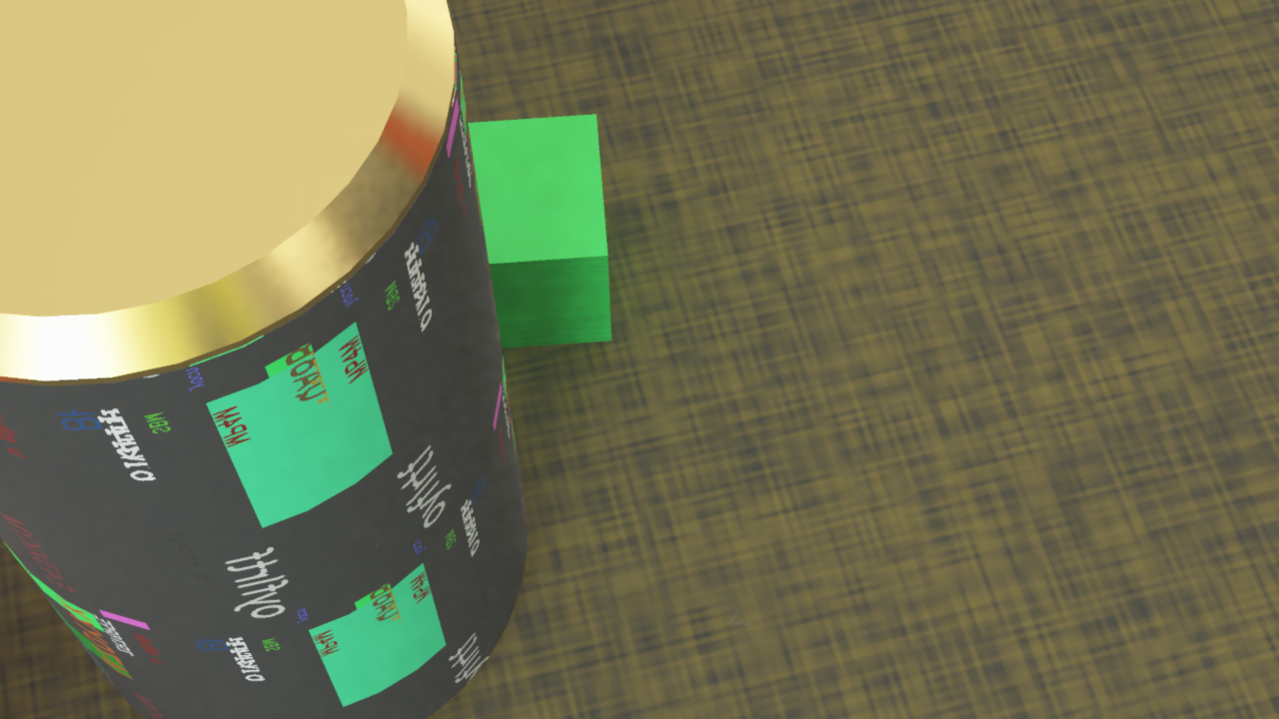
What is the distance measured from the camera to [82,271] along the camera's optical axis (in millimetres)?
166

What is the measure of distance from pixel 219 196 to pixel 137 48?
0.019m

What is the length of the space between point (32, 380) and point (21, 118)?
2.5cm

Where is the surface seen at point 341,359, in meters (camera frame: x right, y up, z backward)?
(-0.028, 0.000, -0.180)

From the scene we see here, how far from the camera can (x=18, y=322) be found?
0.164 meters

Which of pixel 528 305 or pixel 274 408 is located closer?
pixel 274 408

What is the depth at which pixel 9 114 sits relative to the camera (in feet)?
0.571

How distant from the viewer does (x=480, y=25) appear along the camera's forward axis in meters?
0.333

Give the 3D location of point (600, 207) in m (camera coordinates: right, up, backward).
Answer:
(-0.006, 0.023, -0.284)

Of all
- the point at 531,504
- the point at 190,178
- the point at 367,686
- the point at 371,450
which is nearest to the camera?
the point at 190,178

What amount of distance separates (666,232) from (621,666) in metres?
0.075

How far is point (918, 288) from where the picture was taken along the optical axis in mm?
306

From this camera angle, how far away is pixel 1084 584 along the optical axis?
281 millimetres

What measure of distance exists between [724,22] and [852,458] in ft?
0.283

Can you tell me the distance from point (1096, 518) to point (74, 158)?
0.171 m

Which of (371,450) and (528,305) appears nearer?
(371,450)

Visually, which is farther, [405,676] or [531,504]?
[531,504]

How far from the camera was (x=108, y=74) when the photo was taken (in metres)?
0.176

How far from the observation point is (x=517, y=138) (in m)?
0.290

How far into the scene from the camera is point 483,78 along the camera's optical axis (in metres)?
0.327

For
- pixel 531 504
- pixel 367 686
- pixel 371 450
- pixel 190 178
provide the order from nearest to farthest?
pixel 190 178 < pixel 371 450 < pixel 367 686 < pixel 531 504

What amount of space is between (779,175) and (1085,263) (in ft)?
0.170

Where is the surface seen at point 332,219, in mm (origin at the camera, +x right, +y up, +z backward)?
(-27, 12, -169)
